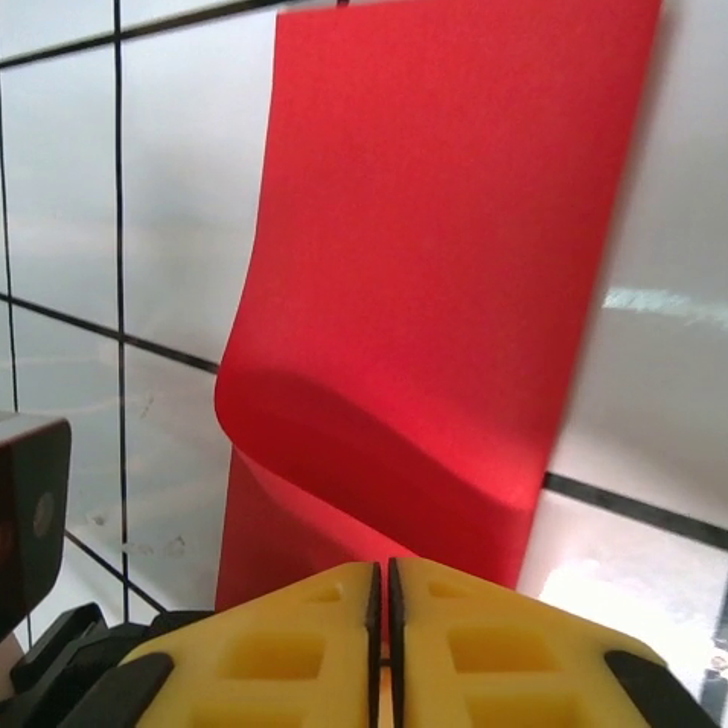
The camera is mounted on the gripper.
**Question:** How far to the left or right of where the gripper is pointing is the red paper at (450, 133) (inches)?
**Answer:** 0.5 inches to the right.

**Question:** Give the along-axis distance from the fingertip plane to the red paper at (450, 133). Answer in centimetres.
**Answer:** 6.4 centimetres.

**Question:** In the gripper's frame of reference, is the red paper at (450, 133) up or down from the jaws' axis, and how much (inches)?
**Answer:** 2.4 inches up.

